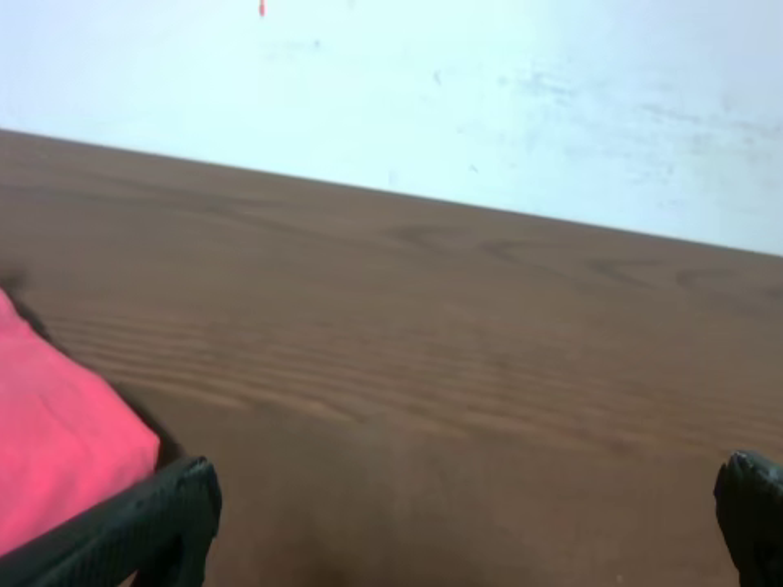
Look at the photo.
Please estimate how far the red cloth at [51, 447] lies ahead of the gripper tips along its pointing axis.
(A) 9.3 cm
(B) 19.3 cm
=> A
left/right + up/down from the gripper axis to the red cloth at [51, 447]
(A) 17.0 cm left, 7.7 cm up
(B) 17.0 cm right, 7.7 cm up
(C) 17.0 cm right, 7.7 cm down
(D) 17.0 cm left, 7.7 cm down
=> D
